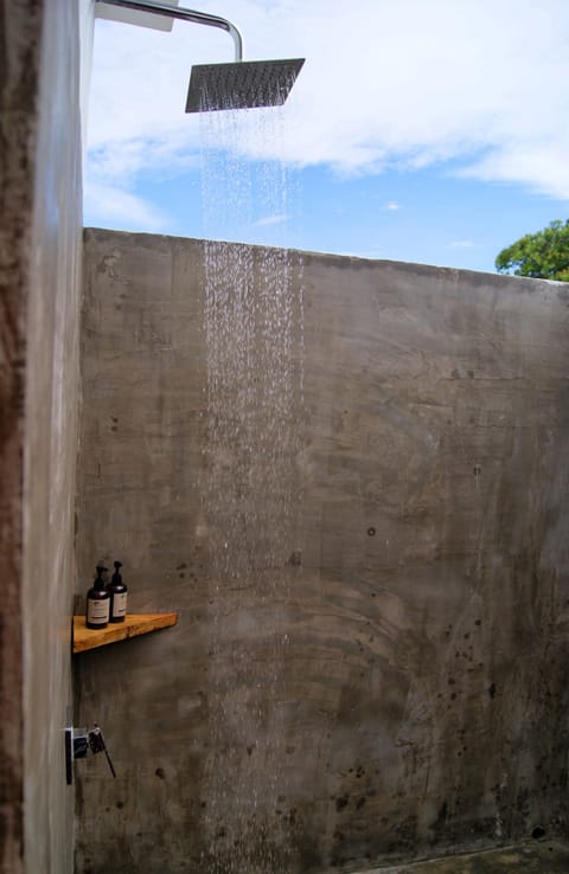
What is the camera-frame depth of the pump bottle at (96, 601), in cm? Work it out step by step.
Edge pixels: (99, 564), (97, 629)
Real span across the view ≈ 20.0 cm
Span in the image = √((99 − 97)² + (629 − 564)²) = 65 px
Focal length ≈ 610 px
Depth = focal length × real span / span in the image = 610 × 20.0 / 65 = 187.7 cm
